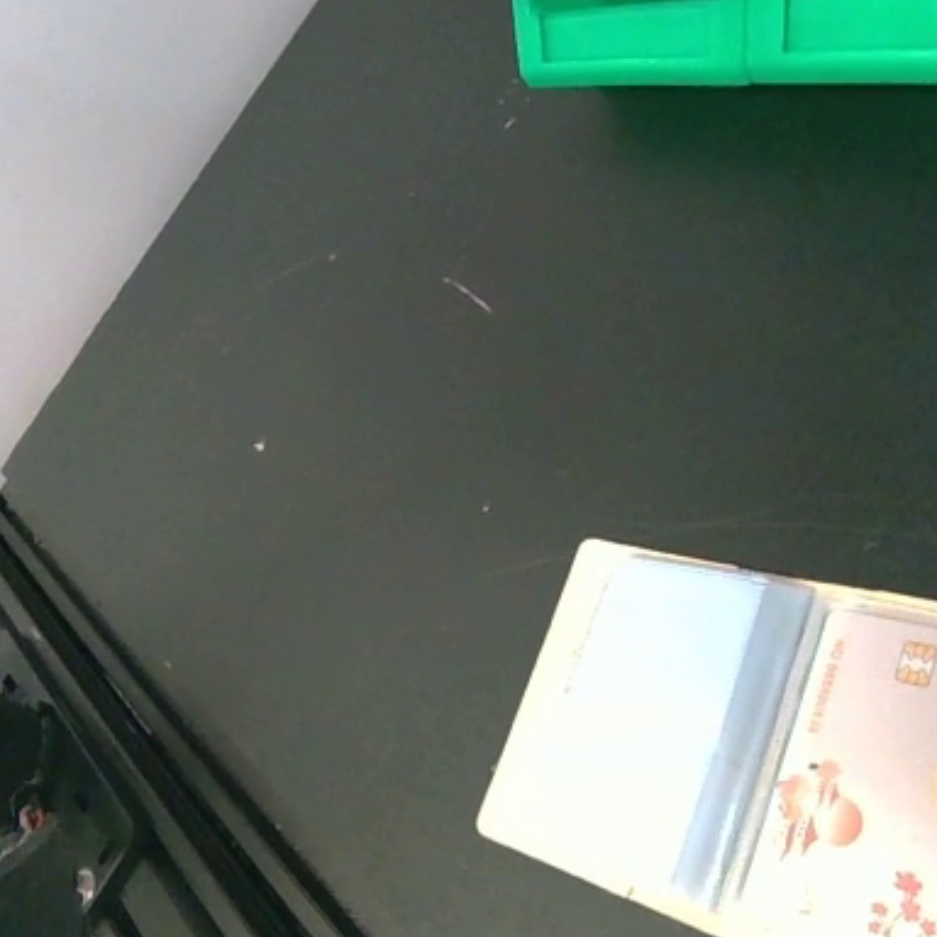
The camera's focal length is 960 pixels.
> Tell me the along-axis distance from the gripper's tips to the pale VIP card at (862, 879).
The approach depth from the fingertips to the pale VIP card at (862, 879) is about 4.3 in.
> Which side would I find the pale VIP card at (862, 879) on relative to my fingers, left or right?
For alignment with the pale VIP card at (862, 879), the direction of travel is right.
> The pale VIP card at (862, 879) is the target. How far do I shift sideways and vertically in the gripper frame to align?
To line the gripper up with the pale VIP card at (862, 879) in its own frame, it should move 3.4 in to the right and 4.2 in down.
